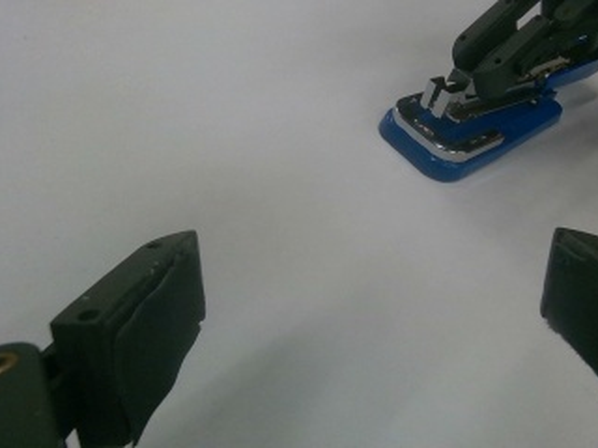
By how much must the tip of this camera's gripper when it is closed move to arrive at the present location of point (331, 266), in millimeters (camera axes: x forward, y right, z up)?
(56, -5, -10)

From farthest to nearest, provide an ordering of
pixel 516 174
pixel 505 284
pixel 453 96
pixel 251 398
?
1. pixel 516 174
2. pixel 453 96
3. pixel 505 284
4. pixel 251 398

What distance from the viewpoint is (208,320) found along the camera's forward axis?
14.7 centimetres

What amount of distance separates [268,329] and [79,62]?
194mm

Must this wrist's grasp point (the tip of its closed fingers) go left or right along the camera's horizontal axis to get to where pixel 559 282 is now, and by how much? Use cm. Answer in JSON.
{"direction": "right", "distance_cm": 3.7}

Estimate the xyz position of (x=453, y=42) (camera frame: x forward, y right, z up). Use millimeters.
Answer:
(324, 127, 150)

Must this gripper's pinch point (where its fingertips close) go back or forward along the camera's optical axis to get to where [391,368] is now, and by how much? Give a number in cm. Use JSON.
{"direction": "forward", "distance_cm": 3.0}

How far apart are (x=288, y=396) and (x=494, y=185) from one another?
158mm

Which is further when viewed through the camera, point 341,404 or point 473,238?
point 473,238

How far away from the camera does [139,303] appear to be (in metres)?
0.071

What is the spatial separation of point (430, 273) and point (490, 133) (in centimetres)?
9.8

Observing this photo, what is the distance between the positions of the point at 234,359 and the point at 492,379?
0.094 m

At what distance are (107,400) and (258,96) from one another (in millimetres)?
202

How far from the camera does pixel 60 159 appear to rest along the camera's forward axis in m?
0.189

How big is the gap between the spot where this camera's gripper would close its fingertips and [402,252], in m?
0.070

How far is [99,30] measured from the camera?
0.262m

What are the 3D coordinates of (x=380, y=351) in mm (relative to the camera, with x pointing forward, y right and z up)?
(146, 30, -47)

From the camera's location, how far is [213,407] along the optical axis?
0.129 meters

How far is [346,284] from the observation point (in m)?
0.163

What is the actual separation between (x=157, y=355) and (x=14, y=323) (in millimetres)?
93

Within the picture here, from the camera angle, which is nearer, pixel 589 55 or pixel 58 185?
pixel 58 185

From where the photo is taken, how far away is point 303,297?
157mm

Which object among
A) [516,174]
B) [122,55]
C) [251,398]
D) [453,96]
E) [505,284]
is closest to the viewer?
[251,398]

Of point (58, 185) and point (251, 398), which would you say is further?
point (58, 185)

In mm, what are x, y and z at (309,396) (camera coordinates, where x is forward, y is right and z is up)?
(134, 4, -57)

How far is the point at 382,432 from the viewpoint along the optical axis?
0.129 meters

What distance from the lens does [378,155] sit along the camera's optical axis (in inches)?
8.60
